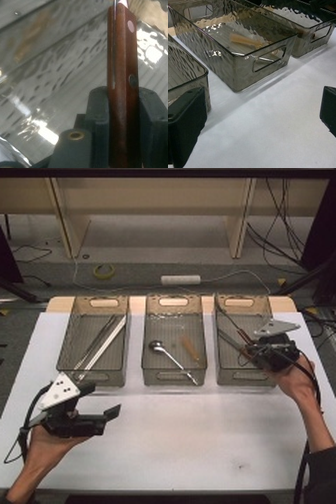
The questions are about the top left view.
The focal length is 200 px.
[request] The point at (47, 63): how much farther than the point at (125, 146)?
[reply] ~0.164 metres
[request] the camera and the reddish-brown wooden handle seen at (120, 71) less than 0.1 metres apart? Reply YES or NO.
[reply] YES
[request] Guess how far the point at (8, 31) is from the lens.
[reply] ~0.159 metres
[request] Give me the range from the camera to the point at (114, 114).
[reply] ~0.074 metres
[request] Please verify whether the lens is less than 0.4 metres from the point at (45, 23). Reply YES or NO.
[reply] YES
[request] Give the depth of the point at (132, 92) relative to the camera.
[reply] ~0.077 metres
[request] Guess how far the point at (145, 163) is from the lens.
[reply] ~0.070 metres
